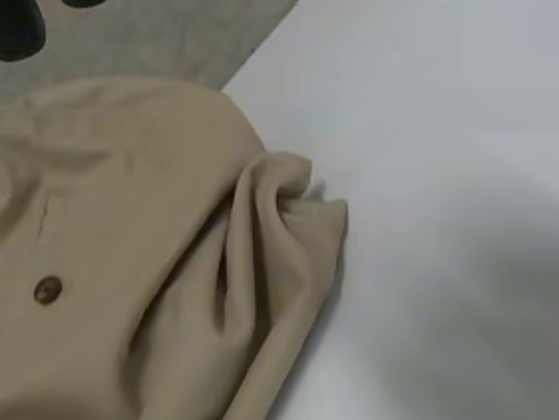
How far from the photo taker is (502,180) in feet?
0.96

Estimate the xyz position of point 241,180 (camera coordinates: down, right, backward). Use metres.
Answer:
(-0.014, -0.018, -0.370)

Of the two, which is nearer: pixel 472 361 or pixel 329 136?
pixel 472 361

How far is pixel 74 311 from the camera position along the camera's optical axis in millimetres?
369

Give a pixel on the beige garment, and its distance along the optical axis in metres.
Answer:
(74, 369), 0.311 metres

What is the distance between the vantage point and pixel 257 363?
0.31 m

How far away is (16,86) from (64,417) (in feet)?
1.44

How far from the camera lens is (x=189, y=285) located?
335mm

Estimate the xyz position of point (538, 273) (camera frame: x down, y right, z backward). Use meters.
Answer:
(0.021, 0.083, -0.248)

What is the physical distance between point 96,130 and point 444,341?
26.0cm

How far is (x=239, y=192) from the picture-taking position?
14.43 inches

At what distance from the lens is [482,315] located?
25.5 cm

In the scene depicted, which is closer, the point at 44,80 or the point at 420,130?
the point at 420,130

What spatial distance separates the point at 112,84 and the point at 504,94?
0.767 feet

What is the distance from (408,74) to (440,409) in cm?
21.5

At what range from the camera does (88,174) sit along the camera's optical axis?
44.3cm

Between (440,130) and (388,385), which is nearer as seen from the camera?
(388,385)

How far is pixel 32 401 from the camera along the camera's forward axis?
1.003 ft
